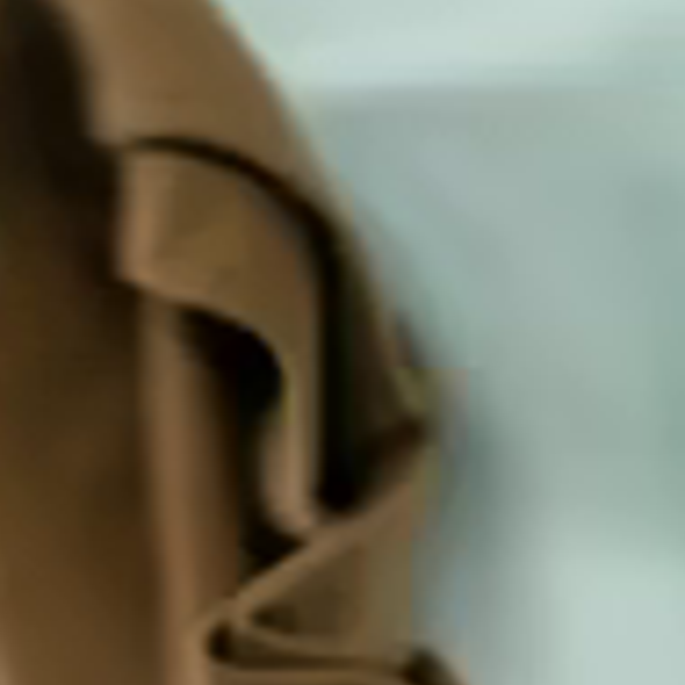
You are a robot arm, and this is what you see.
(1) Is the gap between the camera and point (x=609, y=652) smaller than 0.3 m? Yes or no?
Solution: Yes
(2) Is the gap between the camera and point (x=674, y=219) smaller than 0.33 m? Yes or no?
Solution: Yes
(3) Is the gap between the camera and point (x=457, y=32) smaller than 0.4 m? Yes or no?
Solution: Yes
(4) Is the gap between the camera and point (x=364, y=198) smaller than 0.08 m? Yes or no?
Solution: No
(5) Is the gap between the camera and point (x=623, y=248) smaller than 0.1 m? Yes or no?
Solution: No
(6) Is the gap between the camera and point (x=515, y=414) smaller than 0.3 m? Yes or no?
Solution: Yes
